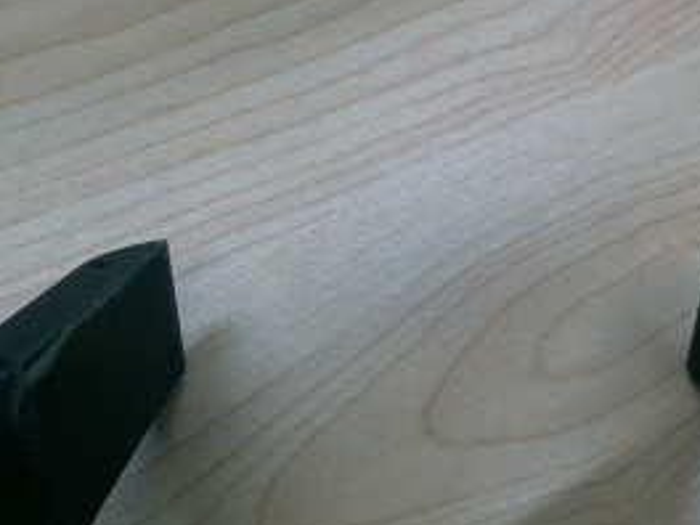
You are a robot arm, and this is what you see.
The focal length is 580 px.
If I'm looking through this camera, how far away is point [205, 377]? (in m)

Roughly 0.108 m from the viewpoint.

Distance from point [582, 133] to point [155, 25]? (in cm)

Straight line: 10.7 cm.

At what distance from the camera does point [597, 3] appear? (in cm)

Looks like 14.6 cm.

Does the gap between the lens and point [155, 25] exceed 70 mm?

yes

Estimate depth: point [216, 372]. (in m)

Around 0.109 m.

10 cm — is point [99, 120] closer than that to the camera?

no

